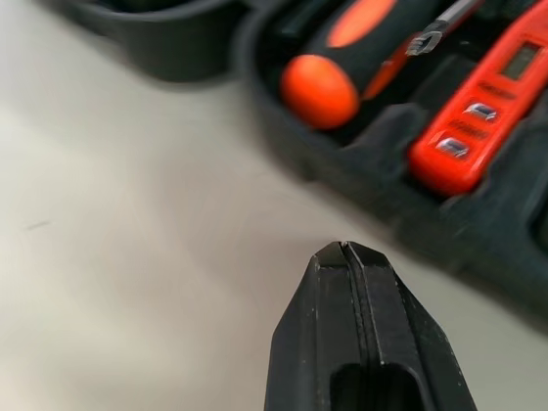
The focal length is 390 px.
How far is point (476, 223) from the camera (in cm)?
8.8
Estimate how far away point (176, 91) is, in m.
0.128
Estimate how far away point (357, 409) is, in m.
0.061
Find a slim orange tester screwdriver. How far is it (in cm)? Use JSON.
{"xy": [451, 157], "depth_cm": 9.3}
